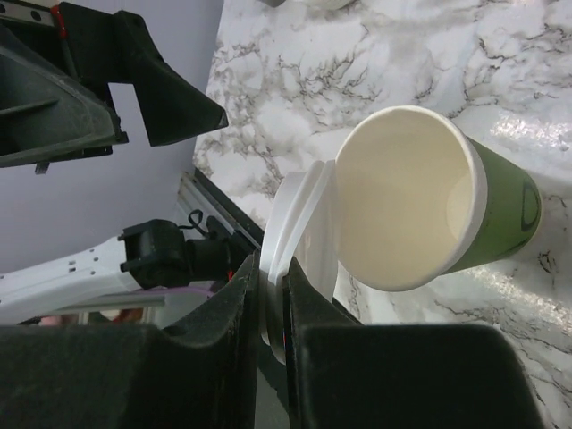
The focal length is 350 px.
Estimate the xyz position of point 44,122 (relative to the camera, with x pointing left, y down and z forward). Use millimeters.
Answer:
(122, -47, 174)

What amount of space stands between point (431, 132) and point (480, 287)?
0.125 metres

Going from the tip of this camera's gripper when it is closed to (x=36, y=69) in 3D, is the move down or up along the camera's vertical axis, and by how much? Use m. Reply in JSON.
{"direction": "up", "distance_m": 0.090}

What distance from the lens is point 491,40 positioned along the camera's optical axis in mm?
239

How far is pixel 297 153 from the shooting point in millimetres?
419

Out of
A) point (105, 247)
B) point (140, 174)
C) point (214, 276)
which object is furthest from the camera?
point (140, 174)

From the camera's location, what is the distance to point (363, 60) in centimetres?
33.7

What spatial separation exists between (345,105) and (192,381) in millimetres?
346

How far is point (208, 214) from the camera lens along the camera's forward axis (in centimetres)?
63.3

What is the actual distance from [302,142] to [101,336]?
0.392m

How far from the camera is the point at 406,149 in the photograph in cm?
19.3

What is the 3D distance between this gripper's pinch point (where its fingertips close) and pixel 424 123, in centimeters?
9.7

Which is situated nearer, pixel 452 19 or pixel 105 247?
pixel 452 19

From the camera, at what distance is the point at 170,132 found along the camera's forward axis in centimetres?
26.3

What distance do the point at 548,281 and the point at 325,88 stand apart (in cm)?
27.5

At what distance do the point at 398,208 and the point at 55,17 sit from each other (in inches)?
9.93

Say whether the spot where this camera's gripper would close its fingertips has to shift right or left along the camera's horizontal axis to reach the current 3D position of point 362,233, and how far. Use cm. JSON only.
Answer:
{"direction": "right", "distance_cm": 4.6}

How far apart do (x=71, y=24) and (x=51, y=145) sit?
11.0 centimetres

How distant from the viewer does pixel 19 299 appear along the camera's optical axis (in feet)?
1.357

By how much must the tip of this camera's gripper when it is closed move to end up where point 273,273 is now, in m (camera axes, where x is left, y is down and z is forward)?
(-0.001, 0.000, -0.031)

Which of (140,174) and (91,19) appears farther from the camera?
(140,174)

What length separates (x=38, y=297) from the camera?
42.0 centimetres

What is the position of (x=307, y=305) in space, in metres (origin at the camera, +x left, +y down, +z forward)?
(-0.005, 0.023, 0.090)

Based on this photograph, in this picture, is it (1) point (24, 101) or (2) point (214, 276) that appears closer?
(1) point (24, 101)

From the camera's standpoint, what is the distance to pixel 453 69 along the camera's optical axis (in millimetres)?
260

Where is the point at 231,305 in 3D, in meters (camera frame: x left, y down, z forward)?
(0.015, 0.023, 0.091)

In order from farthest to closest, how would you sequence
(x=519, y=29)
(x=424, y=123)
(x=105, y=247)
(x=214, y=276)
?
1. (x=214, y=276)
2. (x=105, y=247)
3. (x=519, y=29)
4. (x=424, y=123)
